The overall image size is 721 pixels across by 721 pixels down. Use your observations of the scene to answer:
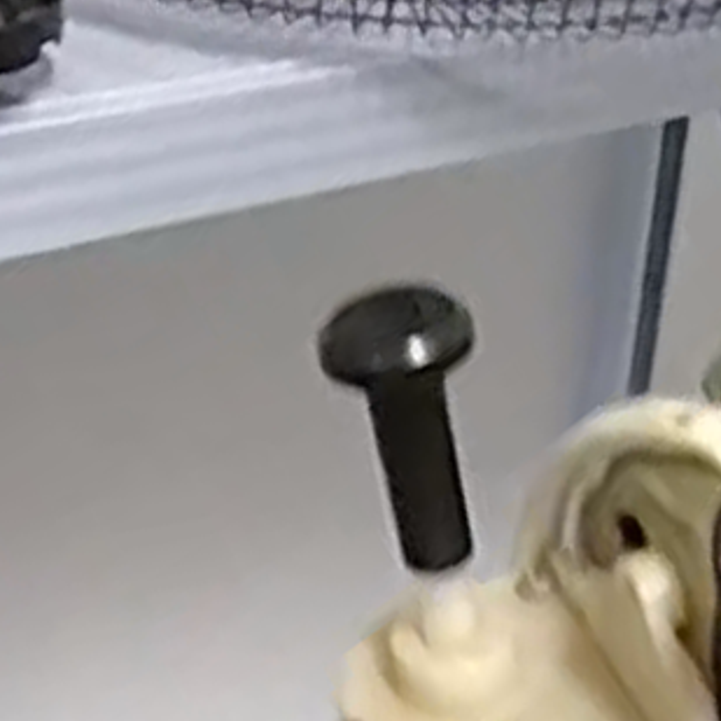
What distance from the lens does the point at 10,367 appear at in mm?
1213

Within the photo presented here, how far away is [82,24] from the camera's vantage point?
0.687 m

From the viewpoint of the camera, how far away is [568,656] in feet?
0.822

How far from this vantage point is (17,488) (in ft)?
4.193

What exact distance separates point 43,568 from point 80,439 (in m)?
0.114

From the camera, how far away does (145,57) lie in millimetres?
688

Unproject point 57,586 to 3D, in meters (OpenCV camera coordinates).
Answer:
(-0.226, 0.168, 1.342)

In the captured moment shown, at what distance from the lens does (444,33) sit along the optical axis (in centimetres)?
70.4

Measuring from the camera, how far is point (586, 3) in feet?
2.304

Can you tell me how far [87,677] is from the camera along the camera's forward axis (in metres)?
1.387

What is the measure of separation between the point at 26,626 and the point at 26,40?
32.31 inches

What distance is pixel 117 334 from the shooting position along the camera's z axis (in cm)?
125.6

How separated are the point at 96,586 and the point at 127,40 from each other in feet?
2.411

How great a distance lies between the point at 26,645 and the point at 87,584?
2.50 inches

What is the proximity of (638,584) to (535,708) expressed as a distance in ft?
0.085

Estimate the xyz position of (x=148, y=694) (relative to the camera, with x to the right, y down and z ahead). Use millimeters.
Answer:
(-167, 262, 1415)

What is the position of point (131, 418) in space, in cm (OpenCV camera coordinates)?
(-16.5, 4.2, 130.1)
